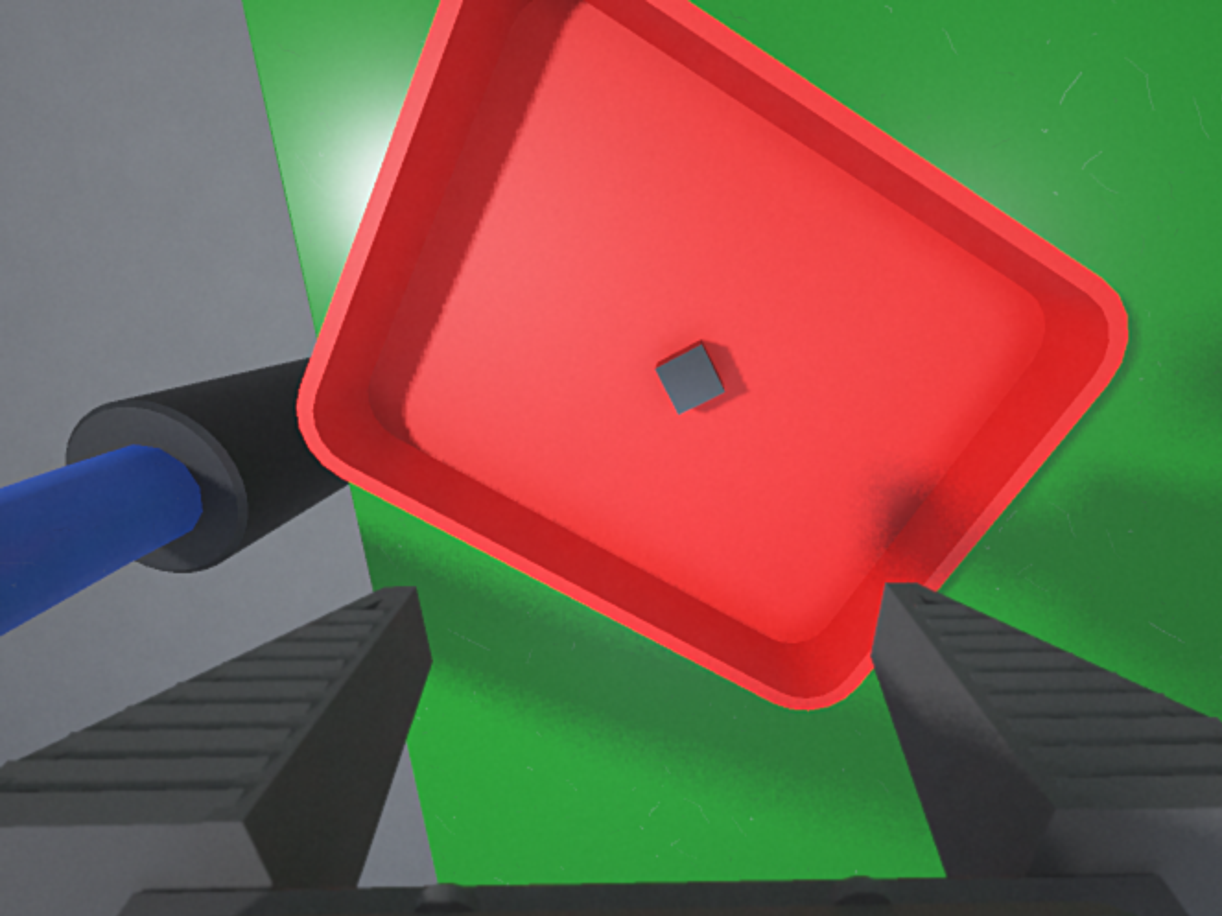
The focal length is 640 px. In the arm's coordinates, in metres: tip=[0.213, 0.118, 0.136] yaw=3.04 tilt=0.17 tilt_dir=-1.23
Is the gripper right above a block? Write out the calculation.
Block: at (690, 376)
Going straight down, the gripper lands at: (682, 398)
Gap right in the picture ≈ 0.003 m
Gap up in the picture ≈ 0.009 m
Picture right, in the arm's axes = (cos(yaw), sin(yaw)) = (cos(3.04), sin(3.04)) = (-0.995, 0.101)
Picture up, in the arm's axes = (-sin(yaw), cos(yaw)) = (-0.101, -0.995)
Move = gap right * picture right + gap up * picture up = 0.003 * (-0.995, 0.101) + 0.009 * (-0.101, -0.995) = (-0.004, -0.009) m
New position = tip + move = (0.213, 0.118) + (-0.004, -0.009) = (0.209, 0.109) m
Length of the move = sqrt((-0.004)^2 + (-0.009)^2) = 0.010 m
Lined up (within 0.02 m)? 0.010 < 0.02, so yes
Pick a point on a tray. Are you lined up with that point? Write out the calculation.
Tray: at (646, 244)
Going straight down, the gripper lands at: (682, 398)
Gap right in the picture ≈ -0.017 m
Gap up in the picture ≈ 0.063 m
Picture right, in the arm's axes = (cos(yaw), sin(yaw)) = (cos(3.04), sin(3.04)) = (-0.995, 0.101)
Picture up, in the arm's axes = (-sin(yaw), cos(yaw)) = (-0.101, -0.995)
Move = gap right * picture right + gap up * picture up = -0.017 * (-0.995, 0.101) + 0.063 * (-0.101, -0.995) = (0.011, -0.064) m
New position = tip + move = (0.213, 0.118) + (0.011, -0.064) = (0.224, 0.054) m
Length of the move = sqrt(0.011^2 + (-0.064)^2) = 0.065 m
Lined up (within 0.02 m)? 0.065 >= 0.02, so no
